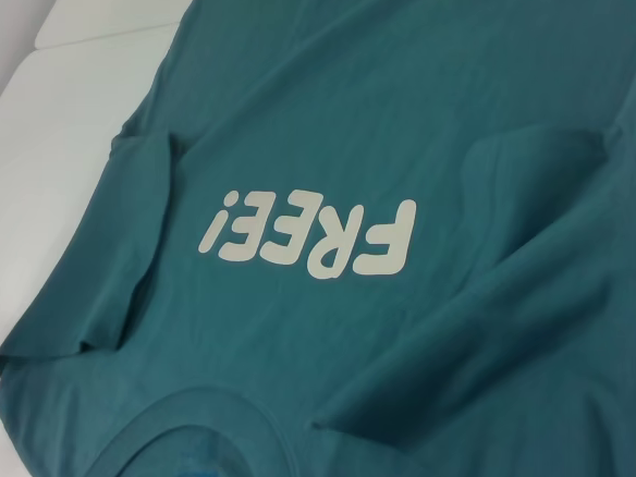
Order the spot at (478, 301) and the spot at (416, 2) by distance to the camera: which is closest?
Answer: the spot at (478, 301)
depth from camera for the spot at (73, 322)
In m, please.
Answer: Approximately 0.526m.
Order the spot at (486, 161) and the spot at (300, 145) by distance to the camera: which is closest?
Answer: Closer: the spot at (486, 161)
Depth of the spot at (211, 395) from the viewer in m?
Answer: The camera is 0.410m from the spot at (211, 395).
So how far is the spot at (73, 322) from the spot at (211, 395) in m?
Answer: That's roughly 0.176m.
